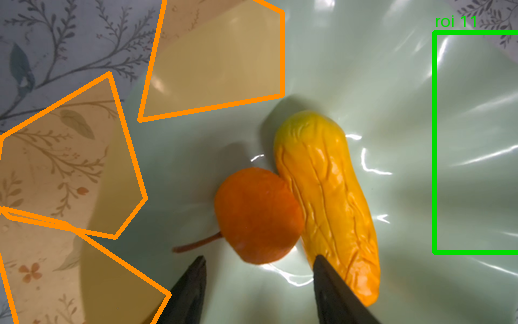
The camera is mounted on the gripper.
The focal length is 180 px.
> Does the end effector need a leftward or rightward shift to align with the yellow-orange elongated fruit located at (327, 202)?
right
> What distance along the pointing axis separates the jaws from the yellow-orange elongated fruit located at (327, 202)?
0.7 inches
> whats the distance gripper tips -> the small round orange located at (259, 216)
1.0 inches
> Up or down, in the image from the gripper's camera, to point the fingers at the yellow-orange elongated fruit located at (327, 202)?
up
